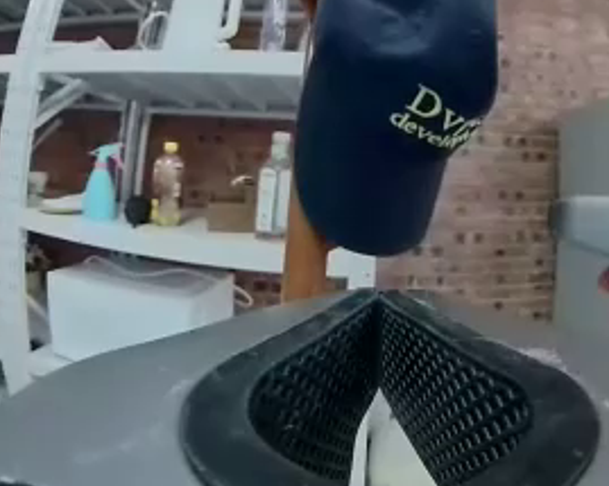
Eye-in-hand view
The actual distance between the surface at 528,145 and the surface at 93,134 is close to 192.0 centimetres.
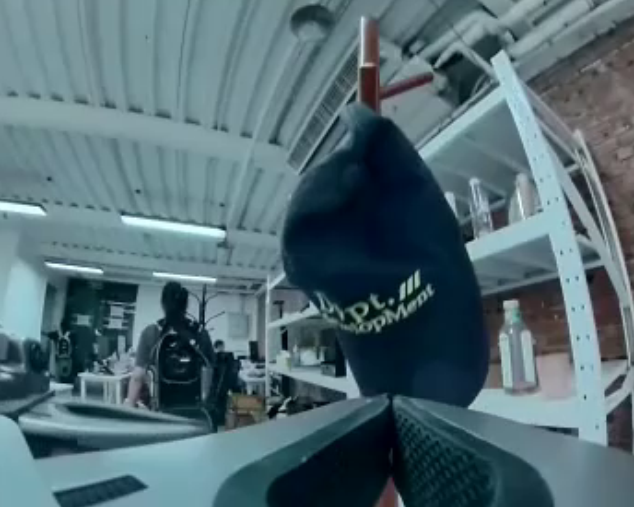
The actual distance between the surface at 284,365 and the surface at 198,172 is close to 209.3 centimetres.
